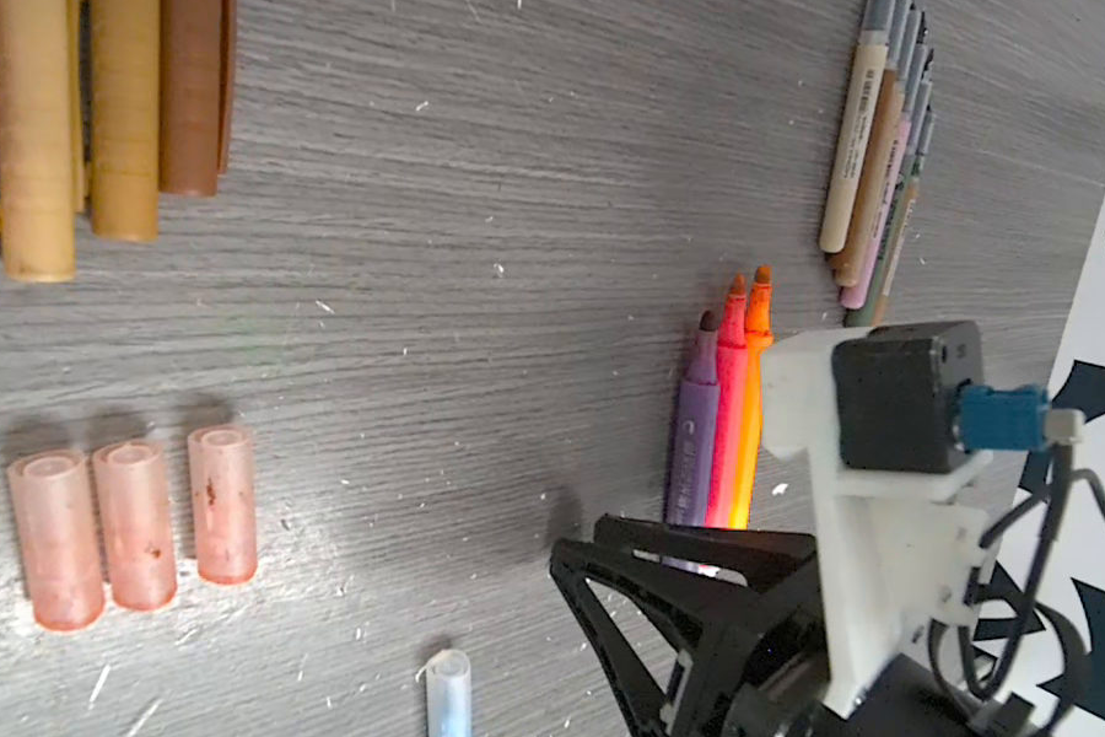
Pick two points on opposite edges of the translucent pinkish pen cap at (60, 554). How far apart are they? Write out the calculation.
Actual span ≈ 3.8 cm
Opposite edges: (44, 452), (73, 629)
Span in pixels = sqrt((73 - 44)^2 + (629 - 452)^2) = 179 px
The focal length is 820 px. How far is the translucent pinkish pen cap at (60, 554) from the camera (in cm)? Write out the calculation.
Depth = focal length * actual span / span in pixels = 820 * 3.8 / 179 = 17.4 cm
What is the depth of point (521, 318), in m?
0.266
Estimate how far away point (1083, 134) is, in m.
0.541
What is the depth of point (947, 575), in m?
0.207
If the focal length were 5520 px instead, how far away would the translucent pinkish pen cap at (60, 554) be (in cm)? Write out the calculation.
Depth = focal length * actual span / span in pixels = 5520 * 3.8 / 179 = 117.2 cm
